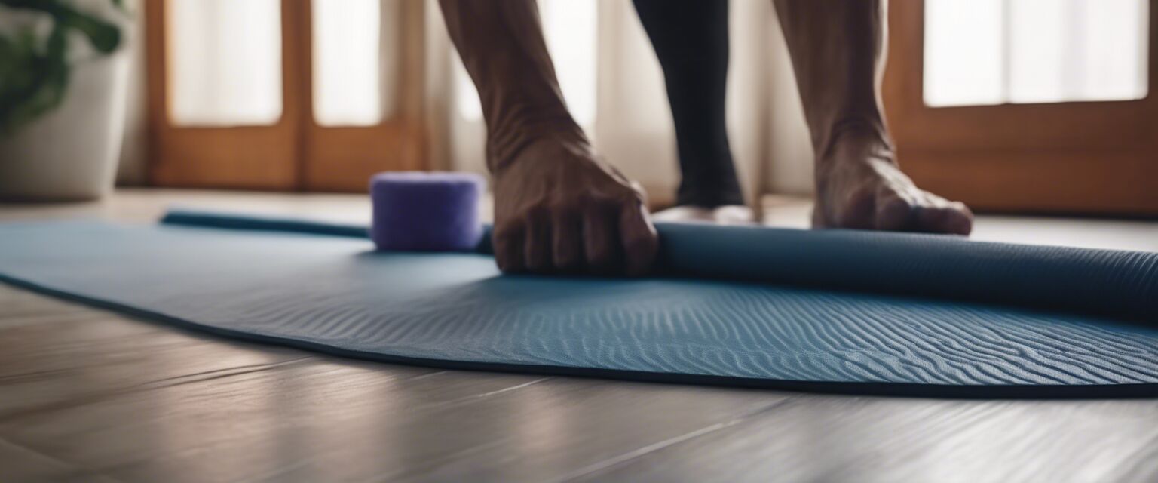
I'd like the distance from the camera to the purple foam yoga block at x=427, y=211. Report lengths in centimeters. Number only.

135.4

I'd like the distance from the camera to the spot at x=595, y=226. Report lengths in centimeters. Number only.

112.3

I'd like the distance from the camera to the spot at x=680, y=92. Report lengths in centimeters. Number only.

155.0

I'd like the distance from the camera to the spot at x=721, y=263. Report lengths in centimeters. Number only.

112.6

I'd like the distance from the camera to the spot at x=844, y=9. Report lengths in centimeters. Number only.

122.7

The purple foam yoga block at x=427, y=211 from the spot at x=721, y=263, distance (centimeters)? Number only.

31.9

